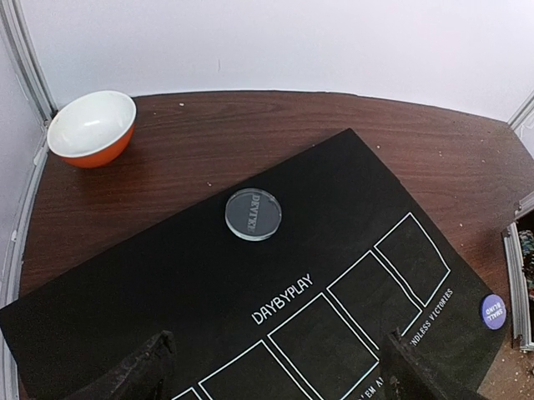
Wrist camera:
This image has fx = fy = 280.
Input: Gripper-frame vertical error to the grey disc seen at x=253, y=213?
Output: down by 43 mm
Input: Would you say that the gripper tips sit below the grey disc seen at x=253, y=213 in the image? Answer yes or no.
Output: yes
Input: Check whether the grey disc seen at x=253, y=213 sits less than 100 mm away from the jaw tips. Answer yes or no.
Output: no
